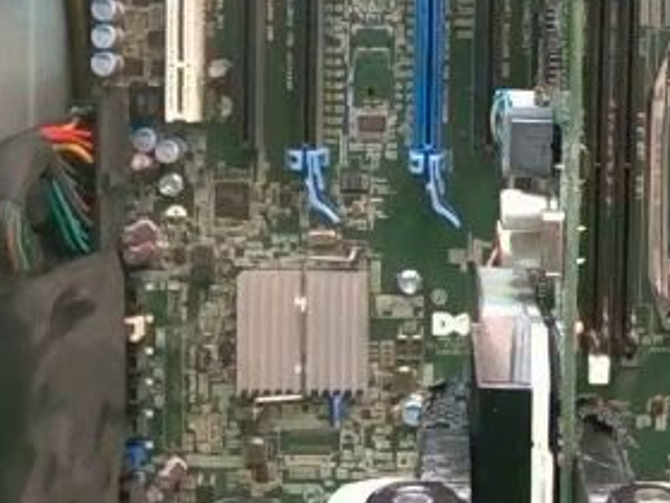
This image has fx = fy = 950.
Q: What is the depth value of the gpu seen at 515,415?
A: Roughly 12.8 cm.
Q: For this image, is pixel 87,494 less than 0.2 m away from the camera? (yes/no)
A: no
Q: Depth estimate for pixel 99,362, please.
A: Looks like 30.0 cm.
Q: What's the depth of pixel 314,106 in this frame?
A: The depth is 32.2 cm.
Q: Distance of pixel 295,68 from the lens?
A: Its depth is about 32.4 cm.
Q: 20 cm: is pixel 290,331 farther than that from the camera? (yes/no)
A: yes
